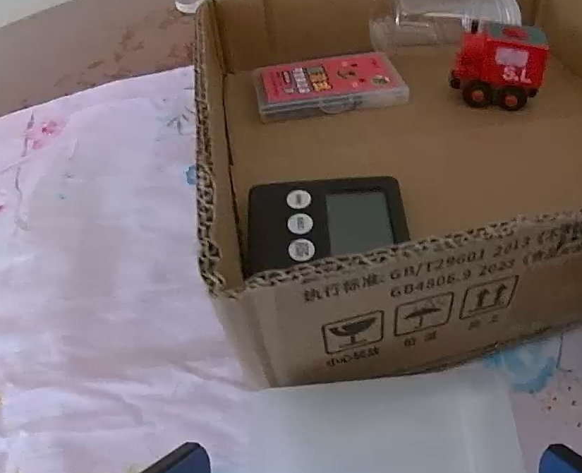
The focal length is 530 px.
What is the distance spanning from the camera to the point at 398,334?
6.78 inches

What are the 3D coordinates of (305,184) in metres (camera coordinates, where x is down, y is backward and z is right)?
(-0.024, -0.240, 0.006)

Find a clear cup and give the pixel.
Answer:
[444,17]

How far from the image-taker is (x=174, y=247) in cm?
26.0

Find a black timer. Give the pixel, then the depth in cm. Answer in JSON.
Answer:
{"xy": [328, 222], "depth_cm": 22.7}

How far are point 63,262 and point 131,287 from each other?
4.9cm

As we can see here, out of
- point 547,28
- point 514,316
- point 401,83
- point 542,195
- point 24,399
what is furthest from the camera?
point 547,28

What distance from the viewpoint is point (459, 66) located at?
0.286 metres

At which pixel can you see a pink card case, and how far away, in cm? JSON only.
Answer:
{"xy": [328, 84], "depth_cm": 30.5}

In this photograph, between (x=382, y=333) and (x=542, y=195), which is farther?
(x=542, y=195)

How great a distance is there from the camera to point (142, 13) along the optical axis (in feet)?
1.632

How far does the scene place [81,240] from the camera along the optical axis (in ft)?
0.888

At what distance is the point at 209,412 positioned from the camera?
19.8 centimetres

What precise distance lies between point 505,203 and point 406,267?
0.119m

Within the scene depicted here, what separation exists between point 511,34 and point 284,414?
0.240 m

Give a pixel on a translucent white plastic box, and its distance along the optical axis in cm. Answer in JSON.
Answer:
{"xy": [388, 472], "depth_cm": 13.8}

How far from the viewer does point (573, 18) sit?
308 millimetres

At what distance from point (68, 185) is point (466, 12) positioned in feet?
0.886

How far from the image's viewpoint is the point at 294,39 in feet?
1.125

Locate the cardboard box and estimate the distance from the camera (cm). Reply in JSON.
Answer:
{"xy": [522, 289], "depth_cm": 16.8}

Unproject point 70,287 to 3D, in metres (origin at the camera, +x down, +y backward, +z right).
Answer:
(0.022, -0.248, -0.112)

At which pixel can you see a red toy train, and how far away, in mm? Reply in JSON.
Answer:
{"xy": [499, 66], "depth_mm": 274}

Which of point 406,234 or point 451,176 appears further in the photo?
point 451,176
